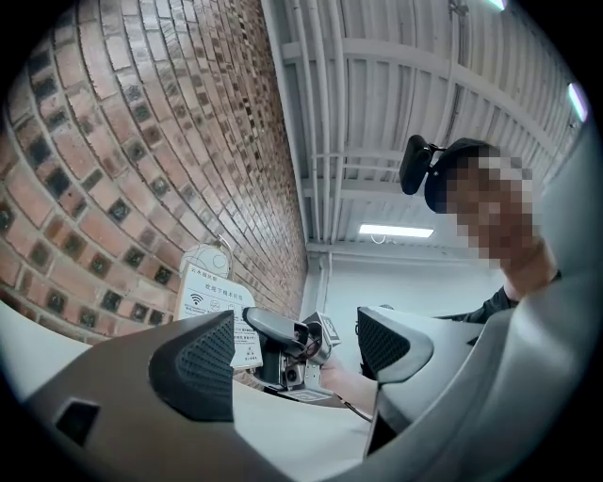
Measured in 3D, the distance from the surface at x=269, y=155 to the surface at x=382, y=272 is 342 cm.
In camera coordinates, the surface at x=314, y=320 has a depth of 24 cm.
The surface at x=382, y=272 is at a depth of 305 cm.
Relative to the camera, the surface at x=191, y=234 sits at a depth of 40 cm.
The distance between the camera and the surface at x=209, y=265 comes out to 31 cm.
